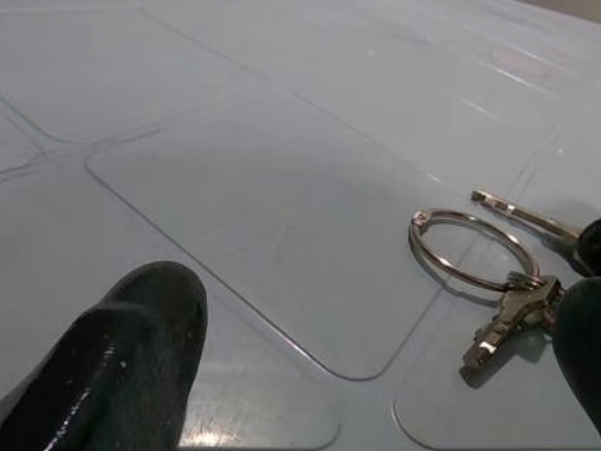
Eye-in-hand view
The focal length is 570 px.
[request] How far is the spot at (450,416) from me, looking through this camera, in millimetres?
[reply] 112 millimetres.
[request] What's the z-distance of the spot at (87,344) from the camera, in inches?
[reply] 2.8 inches.
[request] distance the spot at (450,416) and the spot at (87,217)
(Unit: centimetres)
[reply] 9.6 centimetres.
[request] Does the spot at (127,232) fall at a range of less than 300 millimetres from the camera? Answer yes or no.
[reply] Yes.
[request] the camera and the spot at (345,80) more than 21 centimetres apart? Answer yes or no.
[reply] Yes.
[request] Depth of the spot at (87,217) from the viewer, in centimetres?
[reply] 14.1 centimetres.
